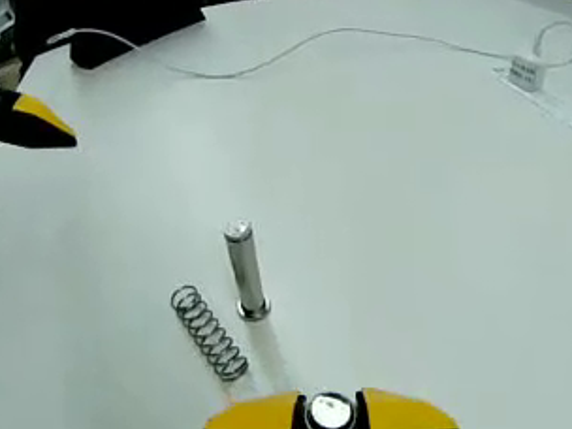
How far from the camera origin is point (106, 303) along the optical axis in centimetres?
20.2

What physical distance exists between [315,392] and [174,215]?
5.73 inches

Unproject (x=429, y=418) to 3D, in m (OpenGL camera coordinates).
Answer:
(0.034, -0.050, -0.083)

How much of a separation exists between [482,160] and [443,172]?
4.1cm

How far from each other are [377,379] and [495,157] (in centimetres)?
21.1

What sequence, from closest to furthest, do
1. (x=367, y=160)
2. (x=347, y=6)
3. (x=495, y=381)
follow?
(x=495, y=381), (x=367, y=160), (x=347, y=6)

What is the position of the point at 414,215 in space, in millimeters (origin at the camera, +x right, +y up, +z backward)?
(80, -1, -239)

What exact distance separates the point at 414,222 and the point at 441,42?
37.7cm

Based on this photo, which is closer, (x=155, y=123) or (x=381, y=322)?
(x=381, y=322)

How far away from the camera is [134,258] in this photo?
0.739ft

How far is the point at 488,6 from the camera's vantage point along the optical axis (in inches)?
27.43

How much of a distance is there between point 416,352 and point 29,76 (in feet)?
2.127

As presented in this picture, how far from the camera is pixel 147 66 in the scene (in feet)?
1.499

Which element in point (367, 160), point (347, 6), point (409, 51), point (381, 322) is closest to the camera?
point (381, 322)

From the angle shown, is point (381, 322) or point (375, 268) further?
point (375, 268)

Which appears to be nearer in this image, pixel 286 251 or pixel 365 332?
pixel 365 332

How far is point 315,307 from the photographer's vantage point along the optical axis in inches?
7.70

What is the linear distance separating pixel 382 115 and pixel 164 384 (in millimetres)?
272

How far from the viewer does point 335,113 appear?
1.103 ft

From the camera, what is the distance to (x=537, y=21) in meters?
0.642

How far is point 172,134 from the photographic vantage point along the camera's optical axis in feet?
1.072

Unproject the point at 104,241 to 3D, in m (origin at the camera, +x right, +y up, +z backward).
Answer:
(-0.118, -0.018, -0.237)

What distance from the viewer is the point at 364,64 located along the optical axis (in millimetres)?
419
